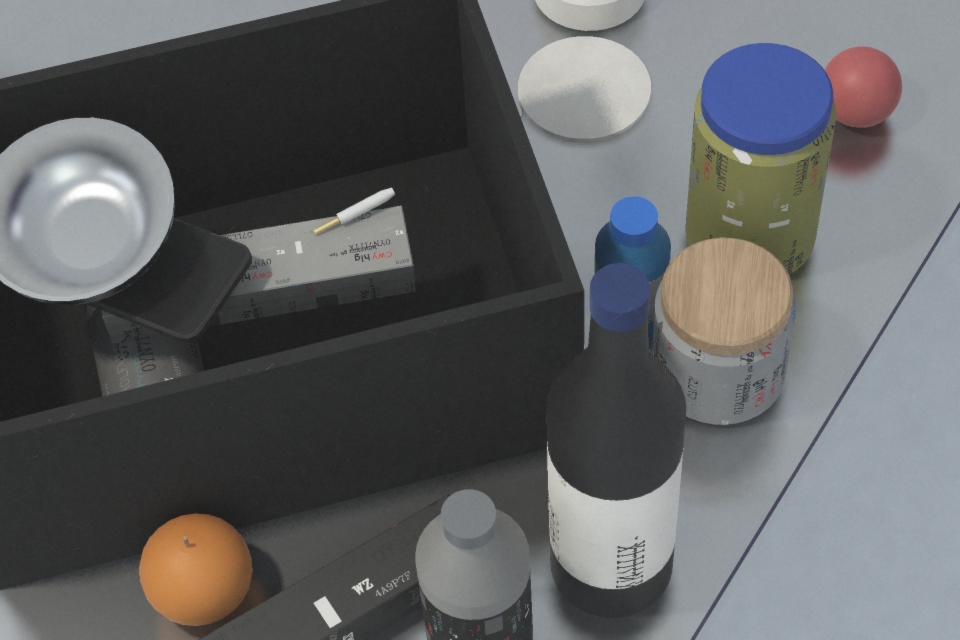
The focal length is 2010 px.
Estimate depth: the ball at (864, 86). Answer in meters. about 1.4 metres
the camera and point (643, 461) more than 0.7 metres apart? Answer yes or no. yes
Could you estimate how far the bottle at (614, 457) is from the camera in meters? about 1.1 metres
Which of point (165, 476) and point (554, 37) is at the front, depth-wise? point (165, 476)
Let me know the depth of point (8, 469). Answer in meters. about 1.1 metres
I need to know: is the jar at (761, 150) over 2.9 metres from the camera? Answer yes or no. no
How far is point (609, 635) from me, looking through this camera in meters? about 1.2 metres
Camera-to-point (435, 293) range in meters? about 1.4 metres
